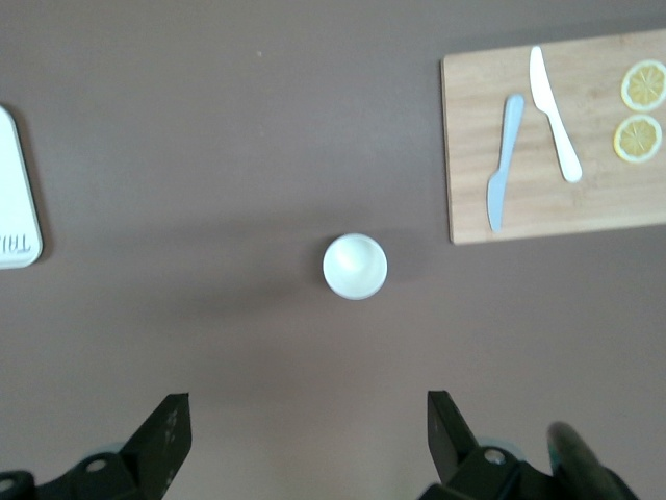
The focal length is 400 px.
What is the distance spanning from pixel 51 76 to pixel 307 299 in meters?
0.446

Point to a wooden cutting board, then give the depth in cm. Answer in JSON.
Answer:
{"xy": [546, 136], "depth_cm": 51.5}

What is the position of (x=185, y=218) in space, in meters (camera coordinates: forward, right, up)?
(0.553, -0.206, 0.046)

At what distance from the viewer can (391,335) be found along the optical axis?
0.584 metres

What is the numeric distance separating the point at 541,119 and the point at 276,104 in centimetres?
34.2

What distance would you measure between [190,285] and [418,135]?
37.6 centimetres

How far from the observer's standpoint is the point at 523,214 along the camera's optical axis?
1.753 ft

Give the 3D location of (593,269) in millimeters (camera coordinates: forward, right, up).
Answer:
(561, 363, -25)

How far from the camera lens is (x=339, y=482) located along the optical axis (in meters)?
0.632

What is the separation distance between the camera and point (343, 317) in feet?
1.899

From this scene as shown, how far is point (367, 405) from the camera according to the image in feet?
1.985

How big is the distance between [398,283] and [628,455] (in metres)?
0.457

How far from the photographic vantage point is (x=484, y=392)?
0.599 m

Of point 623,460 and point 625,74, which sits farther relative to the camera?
point 623,460

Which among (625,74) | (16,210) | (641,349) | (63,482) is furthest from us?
(641,349)

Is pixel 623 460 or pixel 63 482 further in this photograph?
pixel 623 460

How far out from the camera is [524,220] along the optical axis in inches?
21.09

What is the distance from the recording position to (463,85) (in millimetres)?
505
